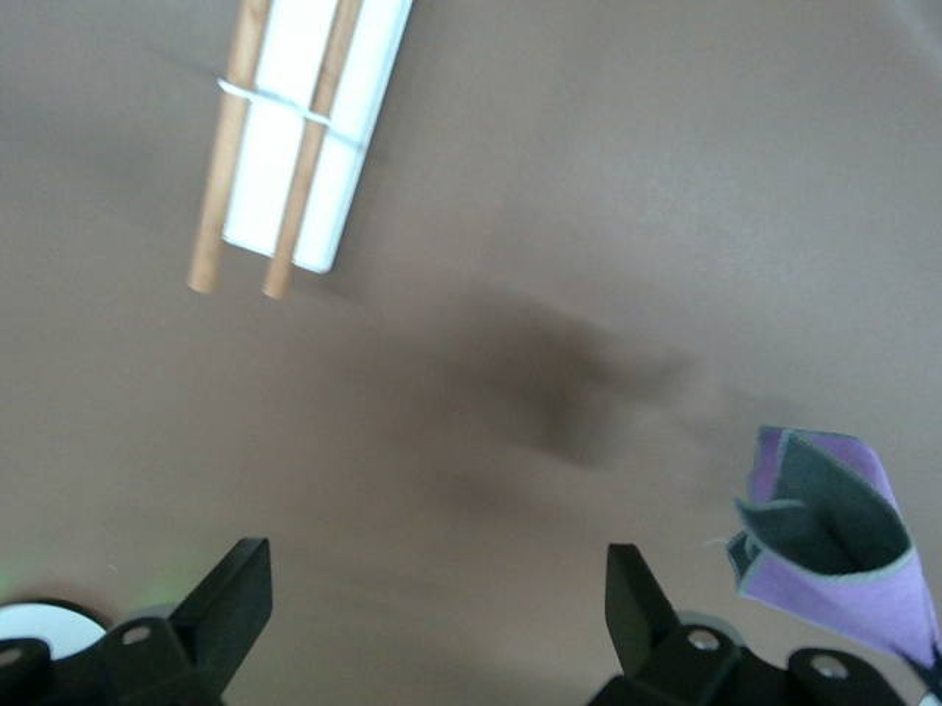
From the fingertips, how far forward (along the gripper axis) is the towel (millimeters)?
About 179 millimeters.
